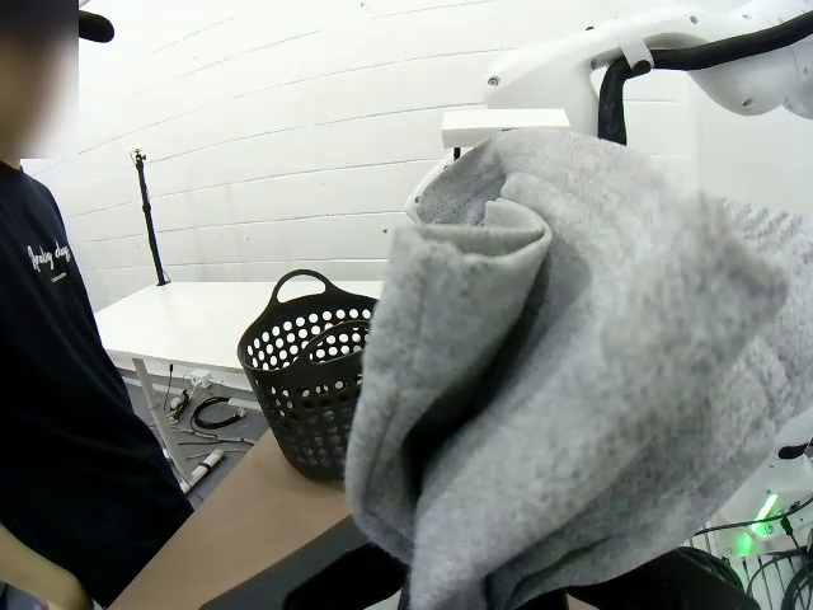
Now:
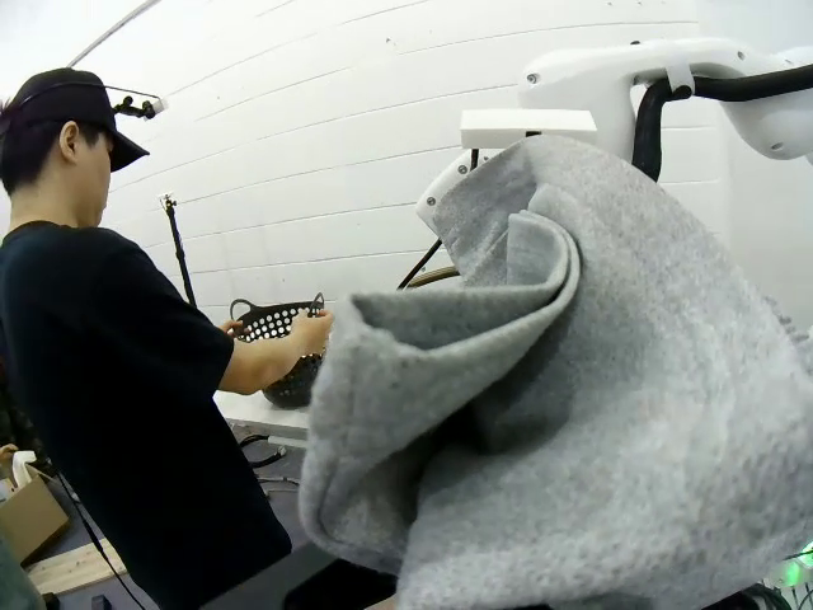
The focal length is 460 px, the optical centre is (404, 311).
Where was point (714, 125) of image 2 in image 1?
[680, 100]
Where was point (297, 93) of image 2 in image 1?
[271, 54]
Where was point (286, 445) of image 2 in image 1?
[245, 407]
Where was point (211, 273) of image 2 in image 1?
[178, 232]
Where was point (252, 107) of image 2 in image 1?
[227, 67]
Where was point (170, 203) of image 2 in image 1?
[140, 157]
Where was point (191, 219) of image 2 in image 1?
[161, 177]
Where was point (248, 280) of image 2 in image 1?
[213, 238]
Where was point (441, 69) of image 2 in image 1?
[413, 34]
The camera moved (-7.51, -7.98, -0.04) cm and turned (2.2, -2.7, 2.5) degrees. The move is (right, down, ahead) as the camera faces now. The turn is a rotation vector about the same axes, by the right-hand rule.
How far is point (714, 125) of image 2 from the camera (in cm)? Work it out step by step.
Match in image 1: (680, 100)
Lens distortion: too large to triangulate
Estimated depth ≈ 122.9 cm
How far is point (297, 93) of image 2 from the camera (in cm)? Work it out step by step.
Match in image 1: (271, 54)
Lens distortion: too large to triangulate
Estimated depth ≈ 169.0 cm
